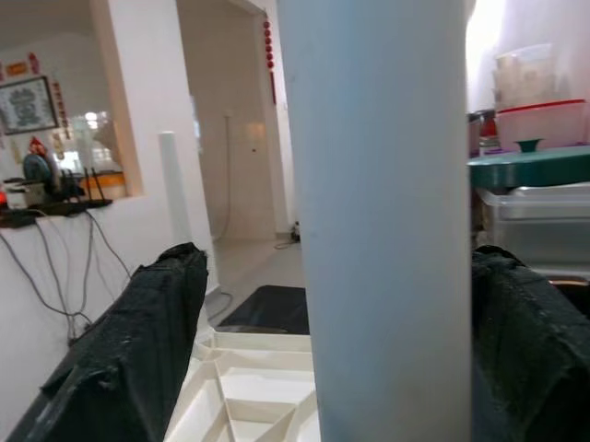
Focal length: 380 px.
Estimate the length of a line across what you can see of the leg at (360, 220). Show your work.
Real span ≈ 3.3 cm
Endpoints: (301, 222), (469, 219)
Span in the image = sqrt((469 - 301)^2 + (222 - 219)^2) = 168 px
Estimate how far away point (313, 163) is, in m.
0.073
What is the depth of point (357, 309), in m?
0.072
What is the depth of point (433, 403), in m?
0.074
